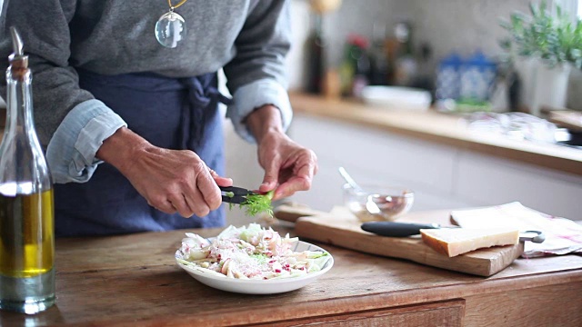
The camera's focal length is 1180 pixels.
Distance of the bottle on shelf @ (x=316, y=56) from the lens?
141.3 inches
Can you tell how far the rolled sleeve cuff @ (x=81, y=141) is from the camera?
66.3 inches
